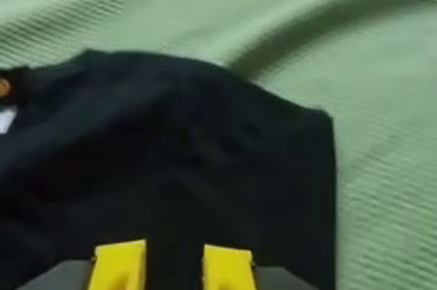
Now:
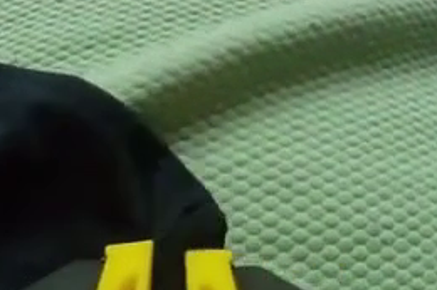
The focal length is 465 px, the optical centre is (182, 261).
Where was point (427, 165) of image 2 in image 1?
[395, 71]
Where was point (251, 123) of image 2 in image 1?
[293, 64]
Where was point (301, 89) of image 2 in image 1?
[316, 43]
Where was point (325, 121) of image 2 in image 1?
[333, 57]
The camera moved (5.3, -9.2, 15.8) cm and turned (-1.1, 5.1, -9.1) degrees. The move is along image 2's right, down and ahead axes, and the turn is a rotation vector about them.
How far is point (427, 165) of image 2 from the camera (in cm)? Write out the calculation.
Same point in image 1: (395, 71)
Lens distortion: too large to triangulate
Depth by eye ~ 20.1 cm
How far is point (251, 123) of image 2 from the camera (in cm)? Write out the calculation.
Same point in image 1: (293, 64)
Lens distortion: too large to triangulate
Depth by eye ~ 19.9 cm
